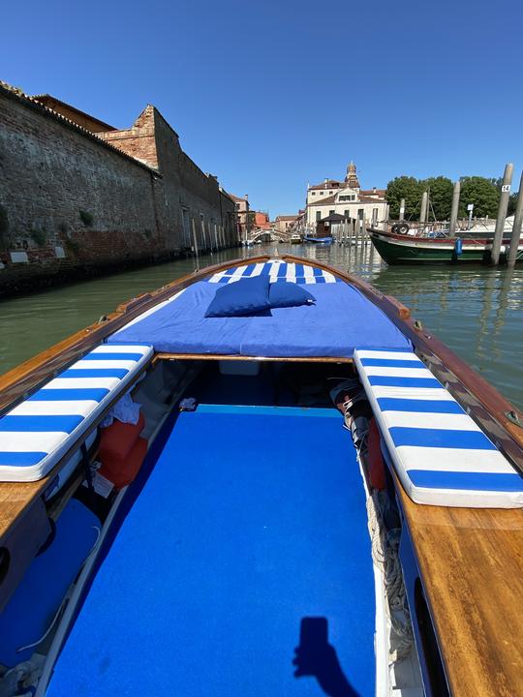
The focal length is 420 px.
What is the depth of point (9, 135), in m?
6.10
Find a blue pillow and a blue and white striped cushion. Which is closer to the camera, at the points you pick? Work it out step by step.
Blue pillow: at (241, 298), depth ≈ 256.0 cm
Blue and white striped cushion: at (276, 273), depth ≈ 415.1 cm
Depths: 256.0 < 415.1
Closer: blue pillow
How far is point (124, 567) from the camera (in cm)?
149.1
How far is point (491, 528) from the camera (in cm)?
108.4
